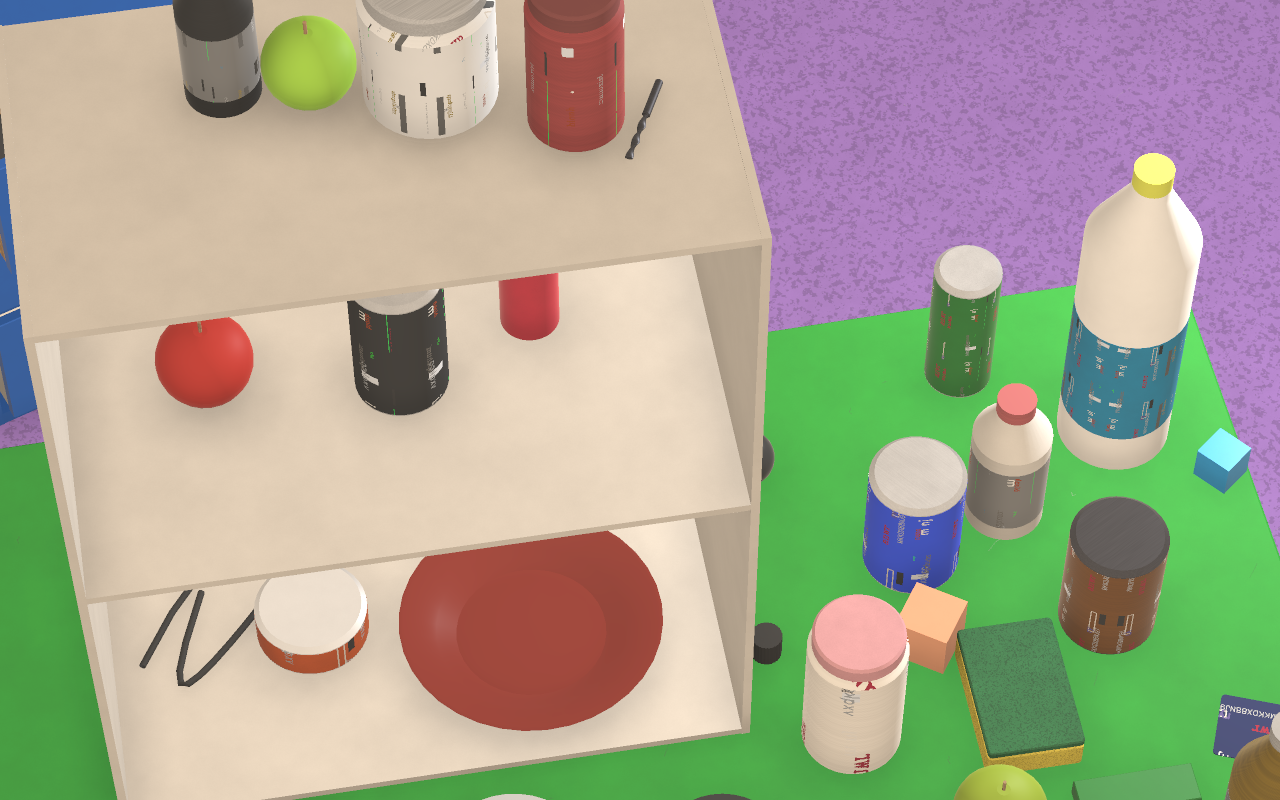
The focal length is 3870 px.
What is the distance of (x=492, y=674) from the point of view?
2904 mm

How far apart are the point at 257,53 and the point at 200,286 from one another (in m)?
0.167

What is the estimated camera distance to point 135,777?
9.363 ft

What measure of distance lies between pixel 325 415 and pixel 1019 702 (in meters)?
0.569

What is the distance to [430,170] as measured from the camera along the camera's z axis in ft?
8.057

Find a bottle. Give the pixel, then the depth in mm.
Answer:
(1129, 320), 2883 mm

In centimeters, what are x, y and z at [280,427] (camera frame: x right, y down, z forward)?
(-25.0, 1.9, 269.0)

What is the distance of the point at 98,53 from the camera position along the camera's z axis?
251.5 cm

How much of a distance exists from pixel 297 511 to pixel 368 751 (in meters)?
0.289

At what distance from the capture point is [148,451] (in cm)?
267.8

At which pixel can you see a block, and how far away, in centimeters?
(1222,460), 300.0 centimeters

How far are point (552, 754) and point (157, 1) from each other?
1039 mm

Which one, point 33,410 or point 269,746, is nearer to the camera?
point 269,746

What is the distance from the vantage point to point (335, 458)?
267.4 cm

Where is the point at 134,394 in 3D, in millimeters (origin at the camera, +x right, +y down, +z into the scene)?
(-354, -4, 2708)

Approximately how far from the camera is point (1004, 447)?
2.910 m

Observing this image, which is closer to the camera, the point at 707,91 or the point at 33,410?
the point at 707,91

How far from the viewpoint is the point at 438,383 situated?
268.5 cm

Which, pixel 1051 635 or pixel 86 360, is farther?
pixel 1051 635
